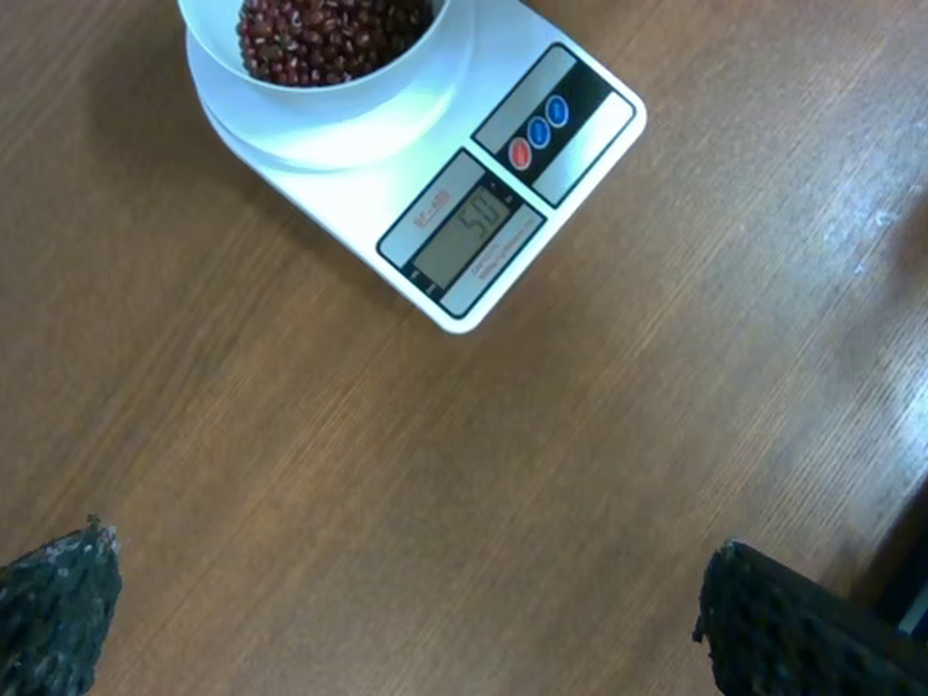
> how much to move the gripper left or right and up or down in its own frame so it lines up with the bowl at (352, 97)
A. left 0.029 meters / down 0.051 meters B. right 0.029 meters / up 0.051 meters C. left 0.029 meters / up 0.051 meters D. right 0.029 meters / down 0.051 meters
C.
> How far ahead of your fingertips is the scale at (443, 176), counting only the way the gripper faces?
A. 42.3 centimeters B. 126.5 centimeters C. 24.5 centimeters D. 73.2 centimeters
C.
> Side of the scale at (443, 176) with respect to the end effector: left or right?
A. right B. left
A.
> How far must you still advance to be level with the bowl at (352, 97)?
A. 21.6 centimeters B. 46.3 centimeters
A.
